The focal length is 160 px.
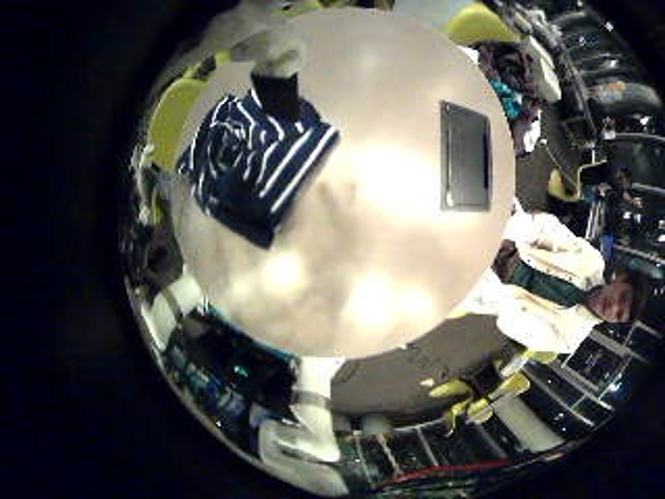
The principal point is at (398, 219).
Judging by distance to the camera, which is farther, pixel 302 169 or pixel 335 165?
pixel 335 165

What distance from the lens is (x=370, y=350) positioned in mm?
298

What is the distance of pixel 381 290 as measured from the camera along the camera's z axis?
11.18 inches

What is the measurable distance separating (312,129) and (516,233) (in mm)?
723

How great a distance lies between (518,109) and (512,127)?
8.3 cm

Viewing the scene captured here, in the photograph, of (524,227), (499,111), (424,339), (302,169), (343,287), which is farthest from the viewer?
(424,339)

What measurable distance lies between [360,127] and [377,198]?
0.126m

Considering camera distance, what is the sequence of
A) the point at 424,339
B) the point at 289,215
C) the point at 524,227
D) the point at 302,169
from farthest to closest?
1. the point at 424,339
2. the point at 524,227
3. the point at 289,215
4. the point at 302,169

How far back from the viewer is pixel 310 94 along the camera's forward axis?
20.3cm

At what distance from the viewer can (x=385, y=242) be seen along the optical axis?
275 mm

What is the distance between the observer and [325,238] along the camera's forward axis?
247 millimetres

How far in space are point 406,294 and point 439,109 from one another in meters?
0.381

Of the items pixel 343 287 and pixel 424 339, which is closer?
pixel 343 287

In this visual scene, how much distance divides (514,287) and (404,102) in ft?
2.316

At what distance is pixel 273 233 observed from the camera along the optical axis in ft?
0.670

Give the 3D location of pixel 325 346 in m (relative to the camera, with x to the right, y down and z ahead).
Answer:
(-0.167, 0.285, 0.269)

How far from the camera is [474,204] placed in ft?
1.027

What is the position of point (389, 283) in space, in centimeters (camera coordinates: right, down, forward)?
(-1.8, 12.3, 28.7)

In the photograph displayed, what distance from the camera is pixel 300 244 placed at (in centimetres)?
23.6

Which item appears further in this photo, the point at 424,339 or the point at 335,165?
the point at 424,339

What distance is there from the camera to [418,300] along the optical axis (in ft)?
1.014

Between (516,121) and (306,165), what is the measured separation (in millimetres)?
727

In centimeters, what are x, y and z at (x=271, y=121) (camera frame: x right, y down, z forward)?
(-17.8, -13.7, 15.3)
